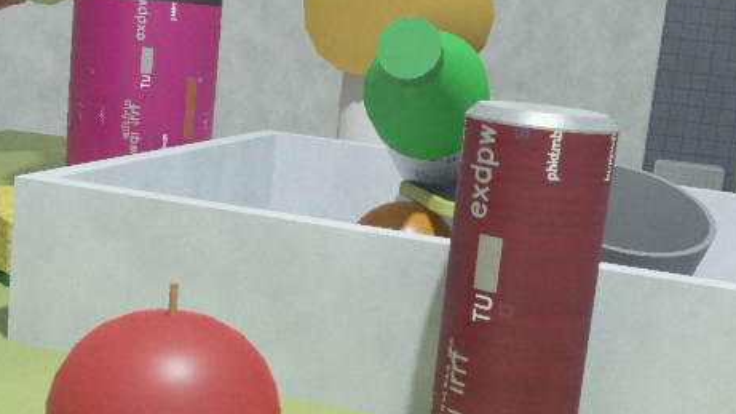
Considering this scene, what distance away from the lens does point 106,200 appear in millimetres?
491

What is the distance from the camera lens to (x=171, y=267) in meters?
0.486

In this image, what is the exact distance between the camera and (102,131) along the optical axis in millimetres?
664

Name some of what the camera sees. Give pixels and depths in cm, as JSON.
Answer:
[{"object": "can", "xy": [519, 294], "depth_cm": 38.6}, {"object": "bottle", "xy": [423, 98], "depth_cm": 54.7}]

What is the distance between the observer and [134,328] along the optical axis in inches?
13.15

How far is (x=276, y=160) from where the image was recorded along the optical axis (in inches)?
30.49

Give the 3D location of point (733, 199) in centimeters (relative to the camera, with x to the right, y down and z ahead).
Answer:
(21.9, -0.5, 69.4)

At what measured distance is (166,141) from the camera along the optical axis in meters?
0.669

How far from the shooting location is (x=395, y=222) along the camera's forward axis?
23.31 inches

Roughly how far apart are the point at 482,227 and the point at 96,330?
0.132m

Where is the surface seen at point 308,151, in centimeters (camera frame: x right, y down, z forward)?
(-4.0, -3.7, 76.7)

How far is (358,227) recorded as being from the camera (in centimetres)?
46.6
